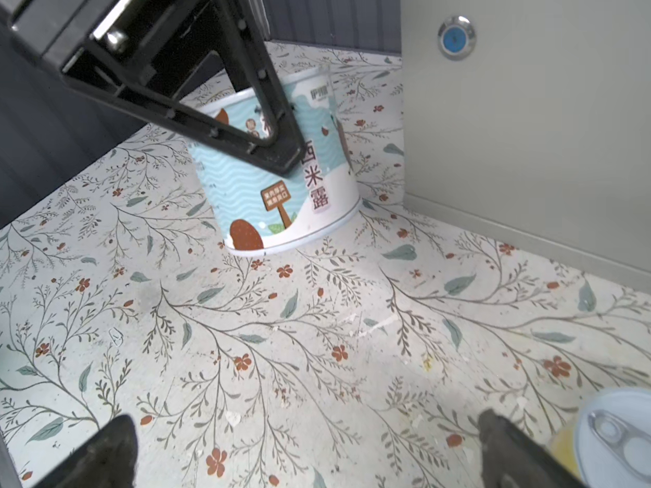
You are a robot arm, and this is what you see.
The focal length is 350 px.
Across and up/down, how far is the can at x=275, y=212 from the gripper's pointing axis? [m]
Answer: left 0.013 and up 0.030
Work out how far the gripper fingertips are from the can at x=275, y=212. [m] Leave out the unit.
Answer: 0.080
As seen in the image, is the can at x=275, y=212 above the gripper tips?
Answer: yes
